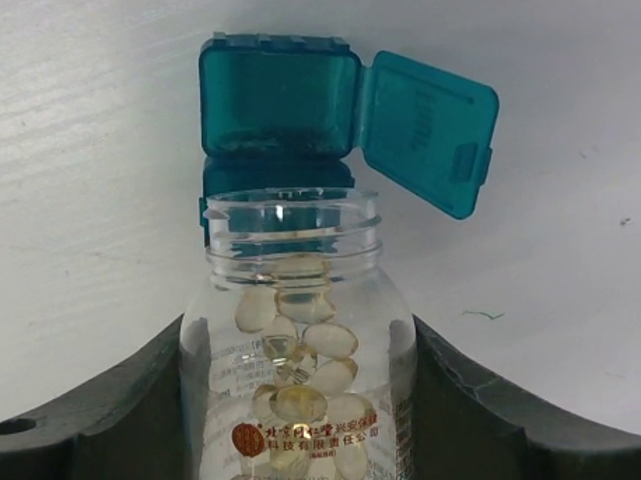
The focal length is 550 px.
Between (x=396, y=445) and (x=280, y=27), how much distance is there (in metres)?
0.106

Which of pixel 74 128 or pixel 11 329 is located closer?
pixel 74 128

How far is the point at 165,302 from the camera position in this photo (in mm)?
181

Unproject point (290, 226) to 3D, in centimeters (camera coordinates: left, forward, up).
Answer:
(0.6, 10.7, 0.3)

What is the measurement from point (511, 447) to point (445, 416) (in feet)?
0.100

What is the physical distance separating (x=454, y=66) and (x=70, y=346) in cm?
15.3

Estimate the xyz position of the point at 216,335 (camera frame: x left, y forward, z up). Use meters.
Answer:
(0.021, 0.106, -0.019)

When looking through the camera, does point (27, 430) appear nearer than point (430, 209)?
Yes

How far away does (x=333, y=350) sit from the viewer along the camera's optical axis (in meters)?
0.103

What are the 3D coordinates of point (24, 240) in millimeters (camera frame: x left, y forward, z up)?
(89, 161, 0)

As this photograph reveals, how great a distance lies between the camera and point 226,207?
109mm

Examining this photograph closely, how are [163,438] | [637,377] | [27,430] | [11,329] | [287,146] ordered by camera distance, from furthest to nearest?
1. [637,377]
2. [11,329]
3. [287,146]
4. [163,438]
5. [27,430]

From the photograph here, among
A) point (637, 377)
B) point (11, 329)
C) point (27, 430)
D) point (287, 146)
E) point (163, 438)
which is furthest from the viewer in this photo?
point (637, 377)

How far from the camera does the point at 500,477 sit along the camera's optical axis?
0.069 meters

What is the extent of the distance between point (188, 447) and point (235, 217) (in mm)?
47

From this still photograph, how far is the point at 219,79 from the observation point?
13.0cm

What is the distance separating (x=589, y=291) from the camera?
0.213 m

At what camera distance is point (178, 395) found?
110mm

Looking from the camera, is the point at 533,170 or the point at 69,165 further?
the point at 533,170

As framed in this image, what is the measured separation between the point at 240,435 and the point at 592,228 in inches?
6.08

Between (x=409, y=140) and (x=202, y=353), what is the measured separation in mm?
64

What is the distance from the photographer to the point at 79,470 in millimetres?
62

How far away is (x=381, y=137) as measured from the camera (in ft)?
0.433
